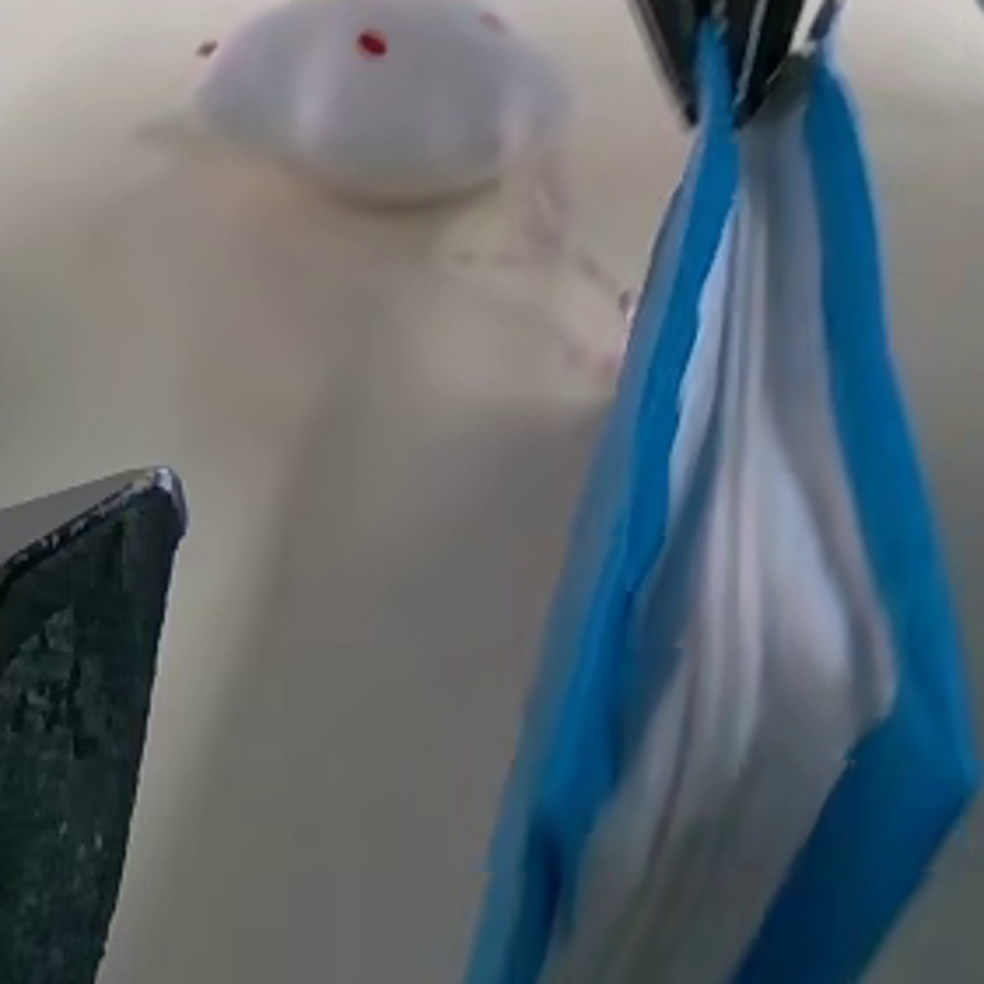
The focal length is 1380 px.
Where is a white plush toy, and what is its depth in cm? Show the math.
Position in the image: (386, 89)
Opposite edges: (258, 18), (528, 158)
Span in the image = sqrt((528 - 258)**2 + (158 - 18)**2) = 304 px
Physical span ~ 7.3 cm
Distance = focal length * physical span / span in the image = 1380 * 7.3 / 304 = 33.1 cm
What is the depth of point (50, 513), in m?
0.087
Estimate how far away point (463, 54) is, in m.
0.329
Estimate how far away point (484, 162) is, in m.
0.326
